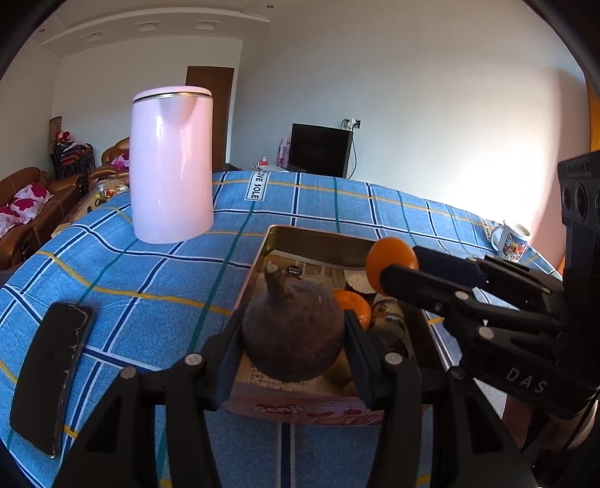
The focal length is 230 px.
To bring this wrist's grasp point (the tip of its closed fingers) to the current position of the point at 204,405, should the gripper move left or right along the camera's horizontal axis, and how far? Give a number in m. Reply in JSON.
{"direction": "left", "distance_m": 0.029}

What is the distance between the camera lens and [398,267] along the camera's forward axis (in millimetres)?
112

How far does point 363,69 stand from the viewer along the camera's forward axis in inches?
51.12

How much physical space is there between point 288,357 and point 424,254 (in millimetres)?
110

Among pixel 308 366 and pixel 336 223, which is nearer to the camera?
pixel 308 366

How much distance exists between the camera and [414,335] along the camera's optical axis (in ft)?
0.55

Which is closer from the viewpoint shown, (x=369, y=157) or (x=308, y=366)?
(x=308, y=366)

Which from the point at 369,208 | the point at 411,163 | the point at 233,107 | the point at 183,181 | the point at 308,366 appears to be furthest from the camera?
the point at 233,107

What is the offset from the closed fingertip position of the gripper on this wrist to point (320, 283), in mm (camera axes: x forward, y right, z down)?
(123, 31, -5)

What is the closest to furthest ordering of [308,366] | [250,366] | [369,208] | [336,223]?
[308,366] < [250,366] < [336,223] < [369,208]

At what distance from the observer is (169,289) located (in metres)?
0.21

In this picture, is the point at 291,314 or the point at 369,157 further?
the point at 369,157

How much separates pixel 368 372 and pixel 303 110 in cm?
249.6

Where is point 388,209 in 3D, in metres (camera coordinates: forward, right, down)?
(0.441, 0.198, -0.098)

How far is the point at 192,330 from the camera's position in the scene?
6.73 inches

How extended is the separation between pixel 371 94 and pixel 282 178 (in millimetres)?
1523

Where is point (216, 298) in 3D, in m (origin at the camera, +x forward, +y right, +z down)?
(0.209, -0.074, 0.040)

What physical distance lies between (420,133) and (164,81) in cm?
392.4

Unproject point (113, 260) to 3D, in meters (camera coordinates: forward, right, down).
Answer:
(0.232, -0.234, 0.005)

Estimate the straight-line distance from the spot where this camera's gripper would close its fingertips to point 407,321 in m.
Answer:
0.12

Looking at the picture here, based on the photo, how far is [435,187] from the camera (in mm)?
1180

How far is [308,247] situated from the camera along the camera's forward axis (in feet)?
0.91

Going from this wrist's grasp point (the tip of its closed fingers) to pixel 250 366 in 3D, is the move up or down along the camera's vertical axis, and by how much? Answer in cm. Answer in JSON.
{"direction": "down", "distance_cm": 4.7}

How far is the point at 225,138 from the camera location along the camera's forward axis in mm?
3855

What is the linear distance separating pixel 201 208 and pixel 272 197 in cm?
14.8

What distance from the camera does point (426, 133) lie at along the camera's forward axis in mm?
1114

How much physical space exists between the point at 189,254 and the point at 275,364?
8.91 inches
